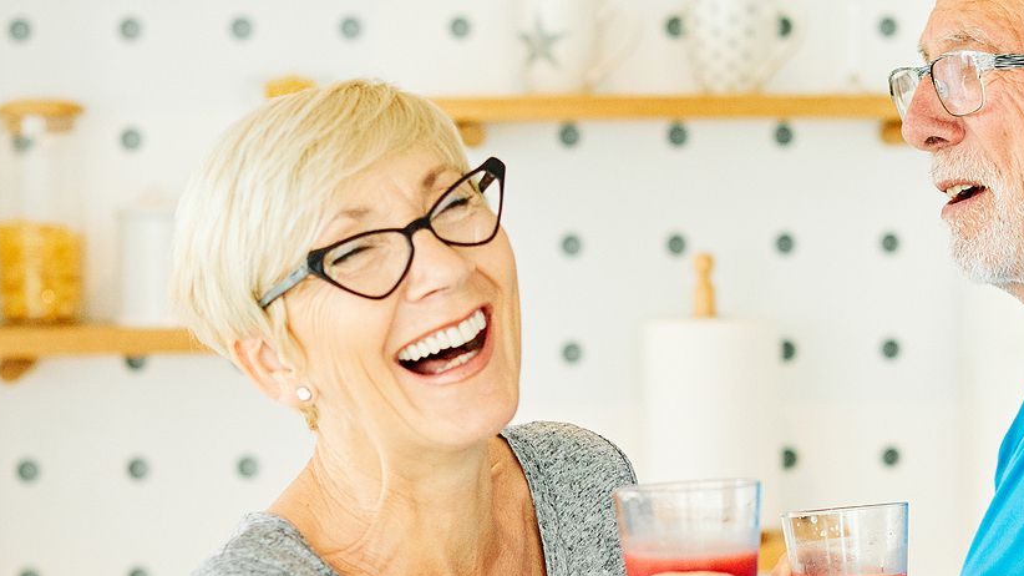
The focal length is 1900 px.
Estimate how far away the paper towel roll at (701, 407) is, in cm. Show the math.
Edge pixels: (765, 324), (765, 520)
Real size ~ 30.1 cm
Apparent size = 520 - 324 = 196 px
Depth = focal length * real size / apparent size = 1900 * 30.1 / 196 = 291.8 cm
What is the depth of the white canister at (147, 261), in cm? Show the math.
Edge pixels: (148, 195), (147, 327)
Real size ~ 20.0 cm
Apparent size = sqrt((148 - 147)**2 + (327 - 195)**2) = 132 px
Depth = focal length * real size / apparent size = 1900 * 20.0 / 132 = 287.9 cm
